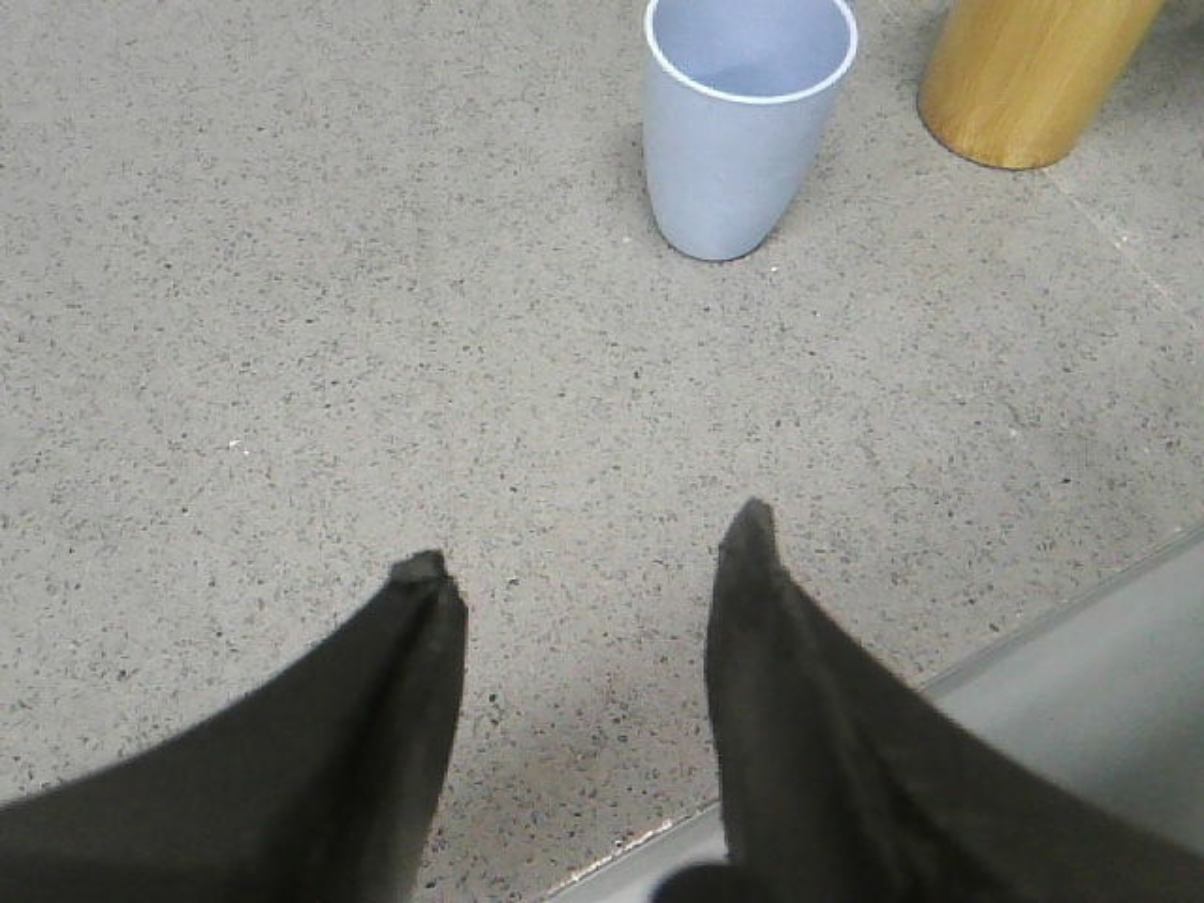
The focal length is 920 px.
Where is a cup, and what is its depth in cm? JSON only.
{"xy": [742, 79], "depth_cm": 39.8}
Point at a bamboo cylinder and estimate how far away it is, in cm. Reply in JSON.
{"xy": [1022, 74], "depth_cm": 40.8}
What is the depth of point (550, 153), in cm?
45.0
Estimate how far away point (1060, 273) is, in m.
0.42
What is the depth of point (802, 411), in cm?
38.2
